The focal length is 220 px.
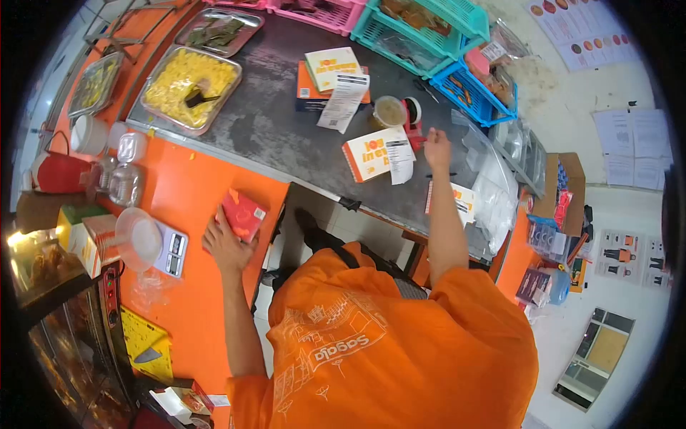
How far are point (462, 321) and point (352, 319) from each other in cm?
15.7

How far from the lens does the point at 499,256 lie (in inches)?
33.87

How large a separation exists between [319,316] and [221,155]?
46.8 cm

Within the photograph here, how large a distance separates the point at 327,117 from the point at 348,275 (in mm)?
365

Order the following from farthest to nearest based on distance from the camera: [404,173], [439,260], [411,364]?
[404,173] → [439,260] → [411,364]

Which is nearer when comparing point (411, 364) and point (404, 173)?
point (411, 364)

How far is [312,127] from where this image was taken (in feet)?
1.833

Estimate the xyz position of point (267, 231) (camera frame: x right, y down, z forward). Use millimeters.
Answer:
(-196, 28, 544)

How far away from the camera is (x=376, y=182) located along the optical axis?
0.626 meters

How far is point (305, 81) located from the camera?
16.57 inches

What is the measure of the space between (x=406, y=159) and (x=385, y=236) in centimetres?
91.8

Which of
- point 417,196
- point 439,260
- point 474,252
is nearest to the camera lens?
point 439,260

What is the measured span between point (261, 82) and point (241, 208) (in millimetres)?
367

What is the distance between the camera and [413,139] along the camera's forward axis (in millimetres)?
569

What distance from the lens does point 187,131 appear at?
451mm

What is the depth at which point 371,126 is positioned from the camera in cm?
57.7

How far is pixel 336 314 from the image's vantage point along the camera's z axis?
33.6 centimetres

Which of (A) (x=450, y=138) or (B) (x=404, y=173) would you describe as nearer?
(B) (x=404, y=173)

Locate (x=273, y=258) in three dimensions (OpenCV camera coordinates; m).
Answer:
(-0.443, 0.245, 1.336)

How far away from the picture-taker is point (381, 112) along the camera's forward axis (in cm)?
50.6

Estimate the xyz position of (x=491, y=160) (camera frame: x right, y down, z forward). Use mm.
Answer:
(579, -235, 691)

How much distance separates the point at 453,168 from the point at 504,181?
0.245 metres
